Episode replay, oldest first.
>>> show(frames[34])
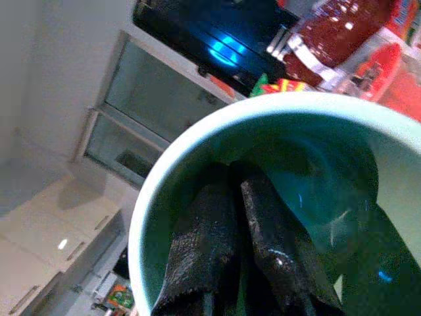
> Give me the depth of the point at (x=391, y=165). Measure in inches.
Approx. 3.3 inches.
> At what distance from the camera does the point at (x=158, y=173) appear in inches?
Approx. 2.9 inches.
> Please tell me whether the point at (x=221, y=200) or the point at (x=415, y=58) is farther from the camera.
The point at (x=415, y=58).
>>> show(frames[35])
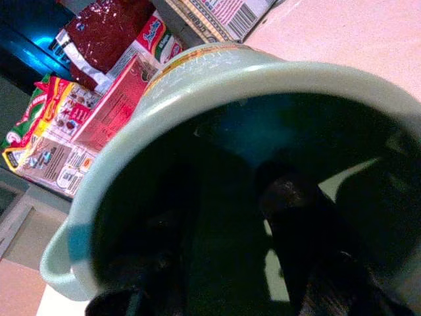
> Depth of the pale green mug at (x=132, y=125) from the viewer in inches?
Approx. 2.1 inches.
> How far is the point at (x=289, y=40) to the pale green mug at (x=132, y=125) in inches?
Approx. 8.6 inches.
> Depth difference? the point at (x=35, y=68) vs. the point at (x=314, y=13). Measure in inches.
Approx. 9.1 inches.
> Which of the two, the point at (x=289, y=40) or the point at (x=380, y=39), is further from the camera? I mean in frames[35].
The point at (x=289, y=40).
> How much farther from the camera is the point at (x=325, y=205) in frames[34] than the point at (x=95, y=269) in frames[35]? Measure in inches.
2.3 inches.
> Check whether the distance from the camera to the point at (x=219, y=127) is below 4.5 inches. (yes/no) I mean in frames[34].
Yes.
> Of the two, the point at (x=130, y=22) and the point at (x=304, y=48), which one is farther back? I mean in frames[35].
The point at (x=130, y=22).
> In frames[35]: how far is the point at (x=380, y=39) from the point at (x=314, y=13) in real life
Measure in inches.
Approx. 3.8 inches.
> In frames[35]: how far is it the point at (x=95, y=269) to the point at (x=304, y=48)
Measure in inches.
Approx. 8.0 inches.
